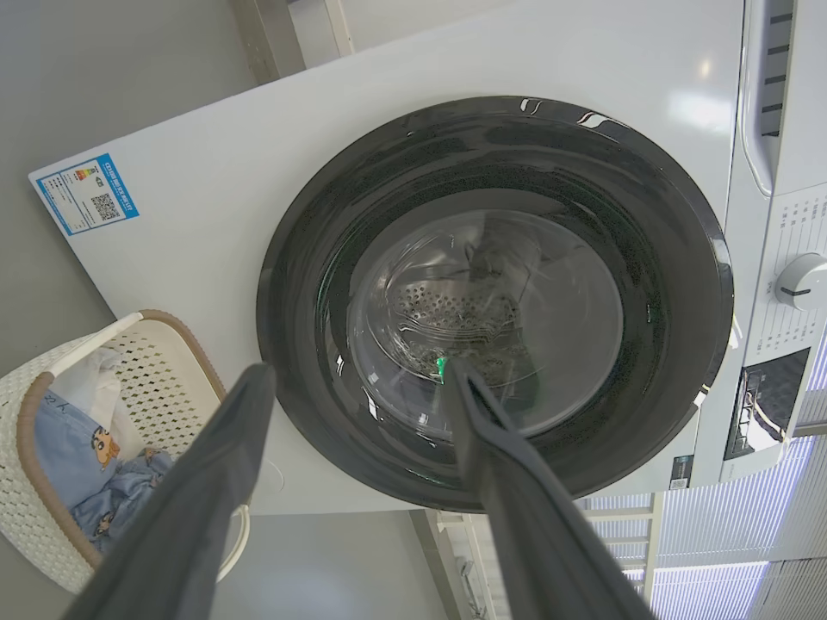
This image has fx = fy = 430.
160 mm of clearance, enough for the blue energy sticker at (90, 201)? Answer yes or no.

yes

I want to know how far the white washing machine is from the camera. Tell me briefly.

The white washing machine sits about 384 mm away.

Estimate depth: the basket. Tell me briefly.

Approximately 511 mm.

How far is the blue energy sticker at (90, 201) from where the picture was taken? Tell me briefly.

440 mm or so.

